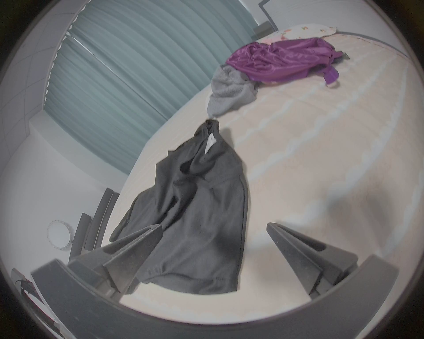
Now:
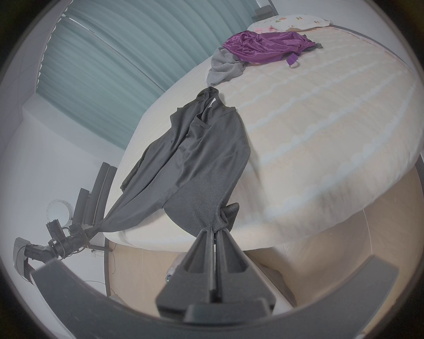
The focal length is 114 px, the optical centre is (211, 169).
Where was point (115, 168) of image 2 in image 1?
[117, 195]
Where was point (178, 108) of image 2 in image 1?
[169, 152]
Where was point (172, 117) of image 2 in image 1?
[158, 166]
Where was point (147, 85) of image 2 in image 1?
[150, 113]
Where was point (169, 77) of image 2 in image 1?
[171, 104]
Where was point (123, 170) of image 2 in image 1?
[118, 211]
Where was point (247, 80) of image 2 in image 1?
[266, 108]
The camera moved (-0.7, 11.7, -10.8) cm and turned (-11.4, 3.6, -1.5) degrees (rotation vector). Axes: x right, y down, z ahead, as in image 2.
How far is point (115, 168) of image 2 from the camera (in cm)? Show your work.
In image 1: (117, 195)
Lens distortion: too large to triangulate
Estimated depth ≈ 193.0 cm
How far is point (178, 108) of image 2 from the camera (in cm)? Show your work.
In image 1: (169, 152)
Lens distortion: too large to triangulate
Estimated depth ≈ 35.9 cm
